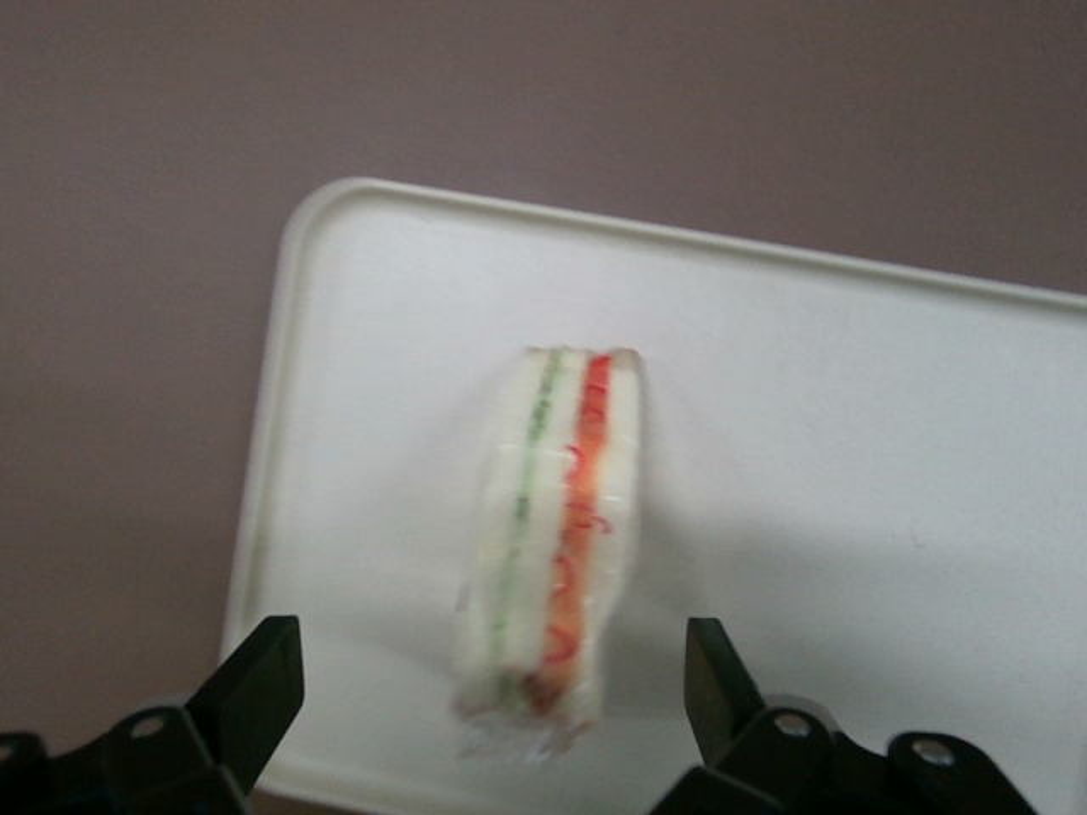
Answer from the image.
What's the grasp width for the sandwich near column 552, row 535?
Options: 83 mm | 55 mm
55 mm
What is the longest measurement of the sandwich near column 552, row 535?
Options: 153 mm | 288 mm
153 mm
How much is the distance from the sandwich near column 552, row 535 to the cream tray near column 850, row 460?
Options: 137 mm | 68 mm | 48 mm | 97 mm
137 mm
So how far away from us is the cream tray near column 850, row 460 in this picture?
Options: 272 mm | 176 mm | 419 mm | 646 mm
272 mm
